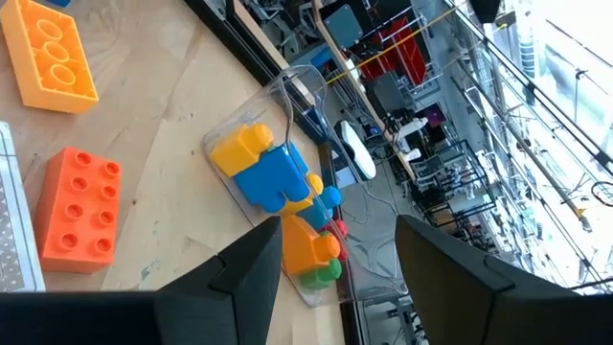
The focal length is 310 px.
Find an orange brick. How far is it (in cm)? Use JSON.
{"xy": [75, 217], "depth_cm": 15.9}
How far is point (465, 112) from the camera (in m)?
4.55
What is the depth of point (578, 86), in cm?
371.6
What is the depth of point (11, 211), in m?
0.14
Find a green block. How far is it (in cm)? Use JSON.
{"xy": [316, 281], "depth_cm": 34.3}
